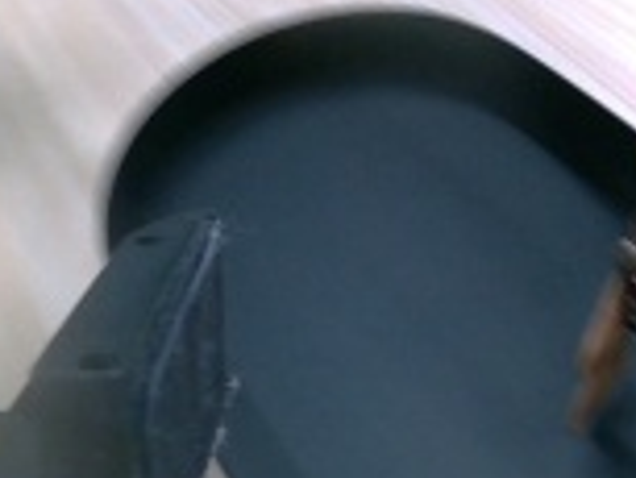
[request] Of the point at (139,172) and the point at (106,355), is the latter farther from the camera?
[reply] no
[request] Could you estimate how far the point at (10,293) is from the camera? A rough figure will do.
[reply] 0.30 m.
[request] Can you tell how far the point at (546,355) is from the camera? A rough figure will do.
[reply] About 0.26 m from the camera.
